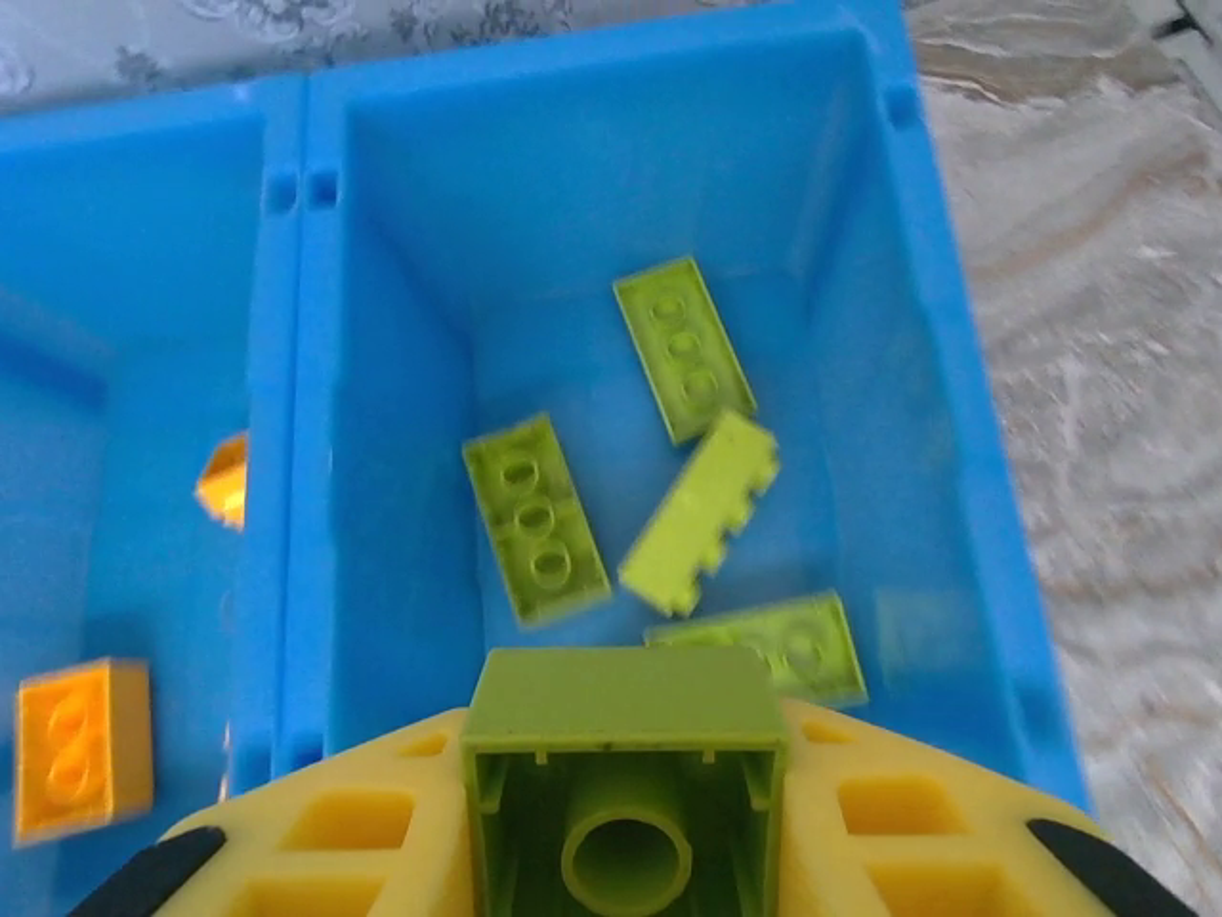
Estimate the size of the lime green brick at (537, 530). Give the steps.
Real size: about 6.4 cm
Endpoints: (502, 433), (567, 612)
Apparent size = sqrt((567 - 502)^2 + (612 - 433)^2) = 190 px
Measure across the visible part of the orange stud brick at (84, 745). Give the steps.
Real size: about 5.1 cm
Endpoints: (84, 665), (84, 830)
Apparent size = 830 - 665 = 165 px
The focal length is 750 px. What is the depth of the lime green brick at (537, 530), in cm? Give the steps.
Distance = focal length * real size / apparent size = 750 * 6.4 / 190 = 25.3 cm
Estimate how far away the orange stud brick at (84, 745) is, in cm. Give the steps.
Distance = focal length * real size / apparent size = 750 * 5.1 / 165 = 23.2 cm
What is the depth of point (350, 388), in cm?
17.5
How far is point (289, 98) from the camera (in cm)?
19.3
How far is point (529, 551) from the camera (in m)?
0.244
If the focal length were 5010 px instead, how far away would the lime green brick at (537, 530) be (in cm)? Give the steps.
Distance = focal length * real size / apparent size = 5010 * 6.4 / 190 = 168.8 cm
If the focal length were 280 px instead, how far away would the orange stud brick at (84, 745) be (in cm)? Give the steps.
Distance = focal length * real size / apparent size = 280 * 5.1 / 165 = 8.7 cm
